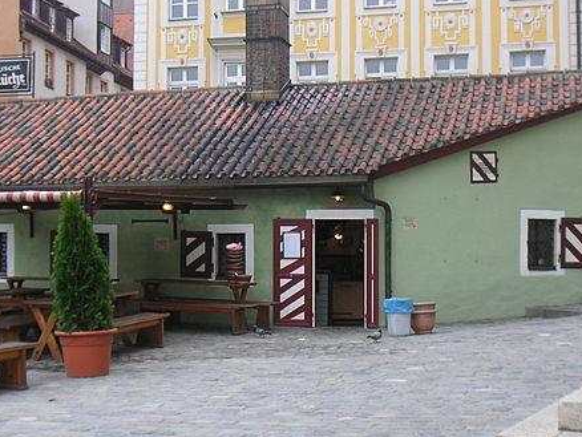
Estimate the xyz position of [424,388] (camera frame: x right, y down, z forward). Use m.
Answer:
(1.31, 1.67, 9.39)

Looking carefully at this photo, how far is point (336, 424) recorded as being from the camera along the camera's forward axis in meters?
7.76

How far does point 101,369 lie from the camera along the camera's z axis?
11154 mm

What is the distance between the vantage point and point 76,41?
138 feet

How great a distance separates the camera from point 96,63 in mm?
43212

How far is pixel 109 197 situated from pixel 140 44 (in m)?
19.0

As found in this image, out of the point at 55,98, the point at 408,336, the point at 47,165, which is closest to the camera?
the point at 408,336

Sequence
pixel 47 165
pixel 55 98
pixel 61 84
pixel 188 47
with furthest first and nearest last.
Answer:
pixel 61 84, pixel 188 47, pixel 55 98, pixel 47 165

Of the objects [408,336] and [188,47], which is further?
[188,47]

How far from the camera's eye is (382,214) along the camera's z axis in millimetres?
16124

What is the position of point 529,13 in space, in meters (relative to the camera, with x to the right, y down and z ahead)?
(7.04, -6.04, 27.86)

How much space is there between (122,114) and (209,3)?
1137cm

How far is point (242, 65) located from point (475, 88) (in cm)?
1285

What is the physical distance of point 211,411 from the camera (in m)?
8.53

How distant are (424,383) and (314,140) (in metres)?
7.85

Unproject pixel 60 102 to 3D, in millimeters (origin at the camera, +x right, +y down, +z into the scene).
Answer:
(-5030, -2521, 20442)

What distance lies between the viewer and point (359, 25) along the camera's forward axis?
28821 mm

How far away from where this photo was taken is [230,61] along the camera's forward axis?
29.5m

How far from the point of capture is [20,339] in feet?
45.2

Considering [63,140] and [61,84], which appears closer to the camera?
[63,140]

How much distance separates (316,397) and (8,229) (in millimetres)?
10547

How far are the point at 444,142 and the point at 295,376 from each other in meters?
6.62
